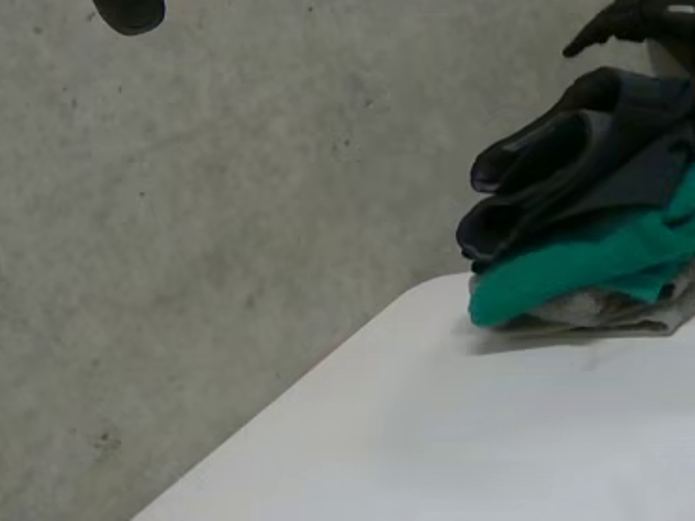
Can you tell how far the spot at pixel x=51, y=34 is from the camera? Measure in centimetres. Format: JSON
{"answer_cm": 72.1}
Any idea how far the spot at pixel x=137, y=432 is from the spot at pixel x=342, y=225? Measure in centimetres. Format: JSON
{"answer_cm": 34.2}
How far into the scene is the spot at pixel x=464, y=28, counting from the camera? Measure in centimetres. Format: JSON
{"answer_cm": 113.7}
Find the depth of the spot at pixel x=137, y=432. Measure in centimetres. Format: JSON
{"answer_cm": 73.1}
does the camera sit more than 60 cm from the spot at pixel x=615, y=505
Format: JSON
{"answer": false}
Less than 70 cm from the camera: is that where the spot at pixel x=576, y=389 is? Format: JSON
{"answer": true}
